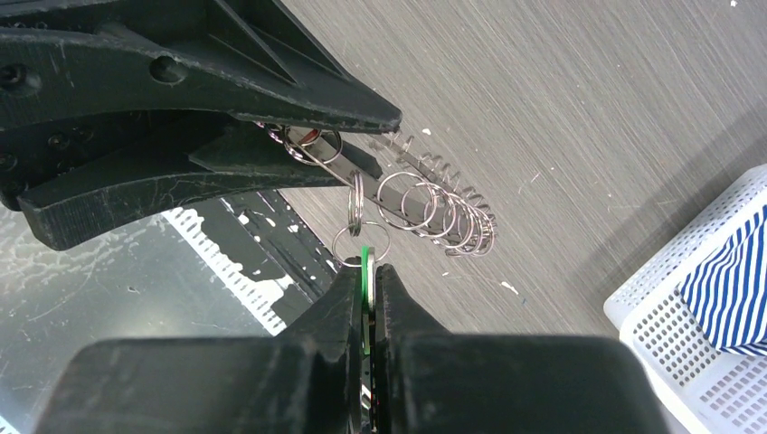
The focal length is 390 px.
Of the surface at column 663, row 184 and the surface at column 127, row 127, the surface at column 663, row 184 is lower.
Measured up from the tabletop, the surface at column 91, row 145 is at 362 mm.
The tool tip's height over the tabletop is 352 mm.
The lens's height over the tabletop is 498 mm.
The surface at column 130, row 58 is 387 mm above the tabletop.
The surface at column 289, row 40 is 337 mm above the tabletop.
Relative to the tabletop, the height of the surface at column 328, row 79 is 345 mm.
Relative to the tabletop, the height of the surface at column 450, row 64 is 0 mm.
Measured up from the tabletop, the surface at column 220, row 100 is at 370 mm.
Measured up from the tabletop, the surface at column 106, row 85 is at 386 mm.
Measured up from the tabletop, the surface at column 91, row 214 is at 366 mm.
